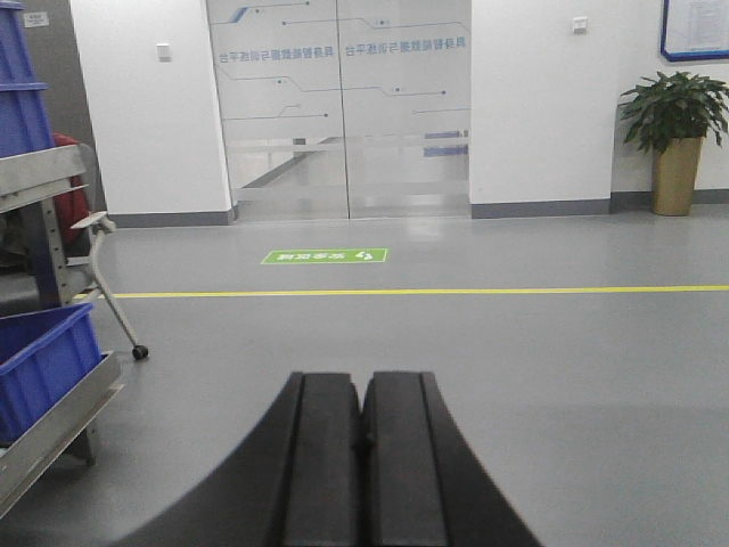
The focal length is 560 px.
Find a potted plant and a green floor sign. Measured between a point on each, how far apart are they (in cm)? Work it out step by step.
Potted plant: pixel (676, 130), depth ≈ 352.6 cm
Green floor sign: pixel (324, 256), depth ≈ 331.7 cm
Gap across the image ≈ 232.7 cm
Depth gap = 352.6 − 331.7 = 20.9 cm
Distance = √(gap across the image² + depth gap²) = √(232.7² + 20.9²) = 233.6 cm
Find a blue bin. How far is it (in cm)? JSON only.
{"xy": [40, 365], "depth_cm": 121.8}
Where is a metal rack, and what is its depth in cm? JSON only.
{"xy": [64, 415], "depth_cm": 125.1}
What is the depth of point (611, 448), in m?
1.521
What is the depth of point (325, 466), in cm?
9.2
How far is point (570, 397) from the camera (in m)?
1.764
